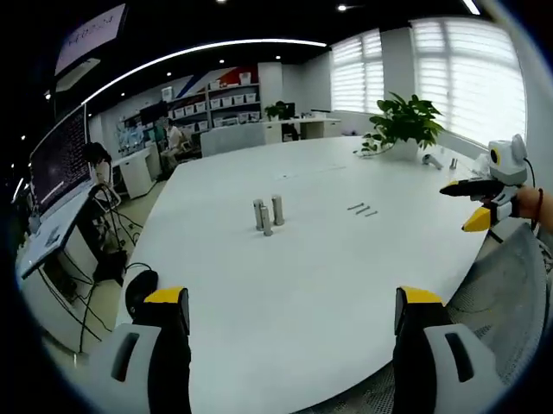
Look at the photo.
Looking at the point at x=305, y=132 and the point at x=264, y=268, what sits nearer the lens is the point at x=264, y=268.
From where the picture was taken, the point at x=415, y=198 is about 0.5 m away.
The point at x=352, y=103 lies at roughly 3.1 m from the camera.
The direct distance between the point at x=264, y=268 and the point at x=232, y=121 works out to 4.8 m.
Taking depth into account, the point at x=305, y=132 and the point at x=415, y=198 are 3.6 m apart.
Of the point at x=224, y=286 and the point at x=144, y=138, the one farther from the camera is the point at x=144, y=138.
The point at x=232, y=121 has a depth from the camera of 4.2 m.
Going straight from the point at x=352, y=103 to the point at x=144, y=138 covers 4.6 m.
